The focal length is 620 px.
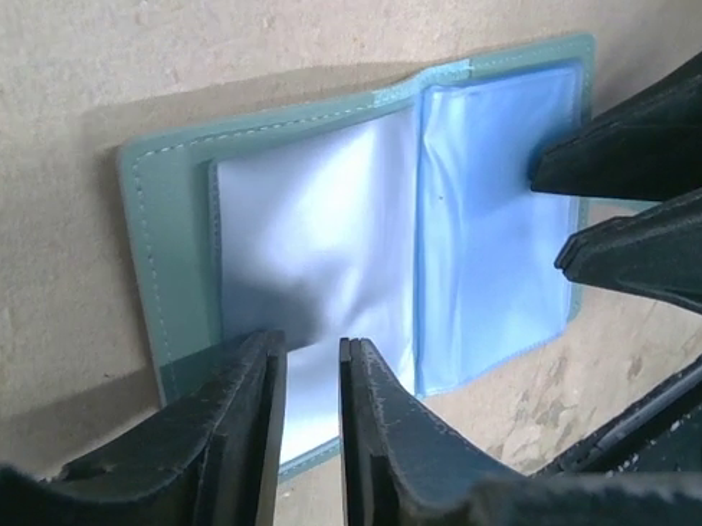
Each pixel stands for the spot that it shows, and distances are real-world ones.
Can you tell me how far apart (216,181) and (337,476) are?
0.104 meters

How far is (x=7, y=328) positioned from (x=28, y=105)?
0.042m

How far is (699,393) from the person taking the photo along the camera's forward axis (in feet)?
1.227

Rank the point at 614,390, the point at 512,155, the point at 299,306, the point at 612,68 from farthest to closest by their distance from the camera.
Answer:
the point at 614,390 → the point at 612,68 → the point at 512,155 → the point at 299,306

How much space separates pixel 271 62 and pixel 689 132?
12.6 cm

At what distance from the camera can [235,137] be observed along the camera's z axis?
13.3 centimetres

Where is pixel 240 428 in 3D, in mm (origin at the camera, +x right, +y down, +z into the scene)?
(-18, 28, 104)

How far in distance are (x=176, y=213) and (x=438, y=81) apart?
78mm

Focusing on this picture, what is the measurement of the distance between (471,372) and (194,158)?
0.124 meters

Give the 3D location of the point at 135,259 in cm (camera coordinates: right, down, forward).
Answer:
(-4.5, -0.1, 12.9)

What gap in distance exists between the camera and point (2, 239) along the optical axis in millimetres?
112

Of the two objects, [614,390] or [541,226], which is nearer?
[541,226]

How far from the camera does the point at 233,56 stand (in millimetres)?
128

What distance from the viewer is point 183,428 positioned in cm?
8.7

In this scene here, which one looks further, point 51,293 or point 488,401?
point 488,401

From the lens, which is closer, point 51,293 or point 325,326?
point 51,293

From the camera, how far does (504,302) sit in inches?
8.13

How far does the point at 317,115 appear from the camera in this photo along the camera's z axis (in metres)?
0.144

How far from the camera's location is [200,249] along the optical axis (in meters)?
0.137

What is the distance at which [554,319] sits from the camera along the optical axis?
229mm

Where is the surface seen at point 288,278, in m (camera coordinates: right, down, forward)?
(-0.015, 0.004, 0.151)

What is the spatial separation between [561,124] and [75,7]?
0.146m

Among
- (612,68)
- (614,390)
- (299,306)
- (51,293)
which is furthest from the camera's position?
(614,390)
